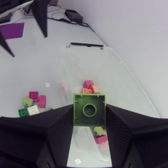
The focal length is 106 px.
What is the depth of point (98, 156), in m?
0.12
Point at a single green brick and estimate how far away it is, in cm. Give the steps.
Location: (89, 108)
Endpoints: (89, 93), (89, 126)
Size in the image = 126 - 93 = 33 px
True size ~ 3.2 cm
Distance = focal length * true size / size in the image = 106 * 3.2 / 33 = 10.3 cm
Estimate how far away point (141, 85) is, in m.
0.56
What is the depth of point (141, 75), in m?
0.56
